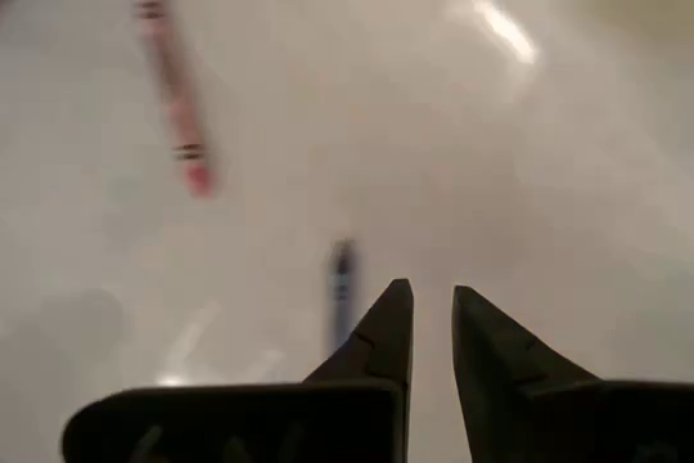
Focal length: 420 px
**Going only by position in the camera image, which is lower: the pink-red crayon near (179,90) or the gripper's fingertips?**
the gripper's fingertips

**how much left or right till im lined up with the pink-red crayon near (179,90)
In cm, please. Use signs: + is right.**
-11.2

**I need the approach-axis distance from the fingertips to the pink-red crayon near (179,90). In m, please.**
0.114

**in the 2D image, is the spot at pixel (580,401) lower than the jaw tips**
yes

